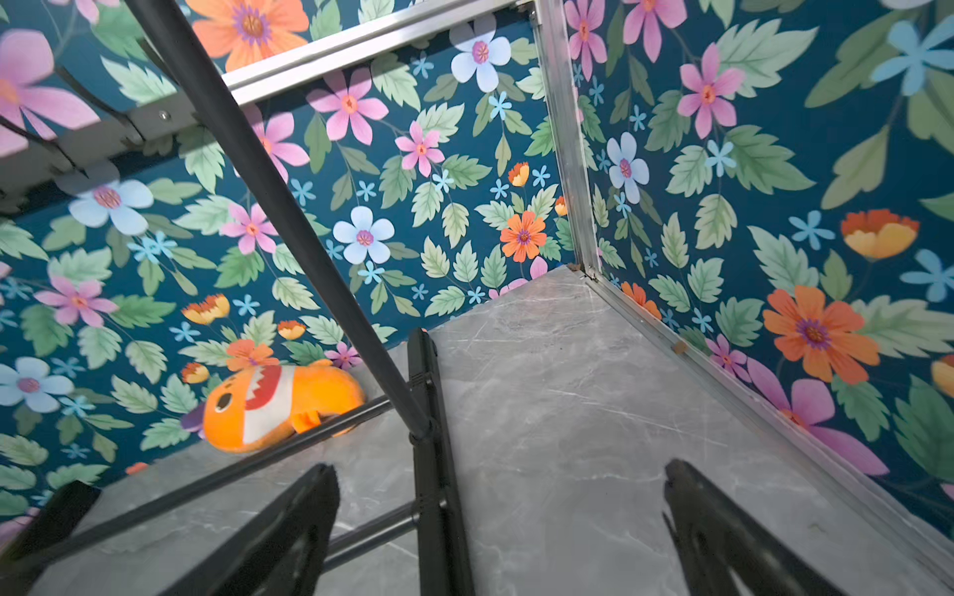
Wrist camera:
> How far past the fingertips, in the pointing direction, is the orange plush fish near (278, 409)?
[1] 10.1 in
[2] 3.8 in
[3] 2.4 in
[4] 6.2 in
[1]
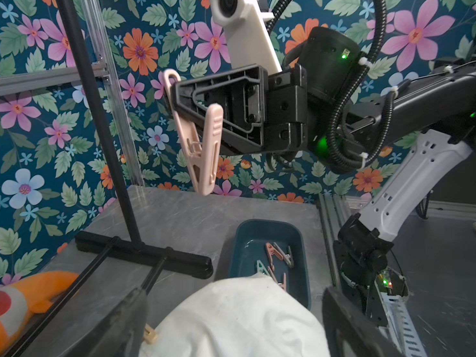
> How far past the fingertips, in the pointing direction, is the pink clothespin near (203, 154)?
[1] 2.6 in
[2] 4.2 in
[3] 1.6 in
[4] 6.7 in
[1]
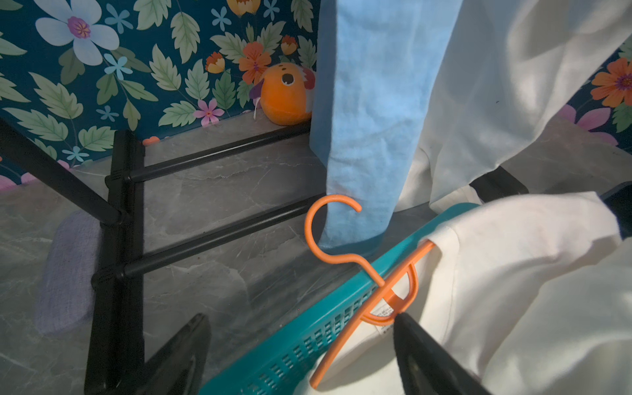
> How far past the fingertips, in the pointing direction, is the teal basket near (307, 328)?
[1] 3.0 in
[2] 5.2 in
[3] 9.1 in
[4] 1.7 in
[4]
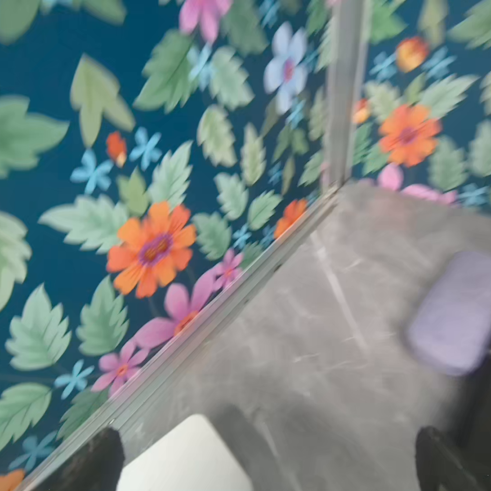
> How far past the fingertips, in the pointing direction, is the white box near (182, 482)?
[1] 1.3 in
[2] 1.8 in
[2]
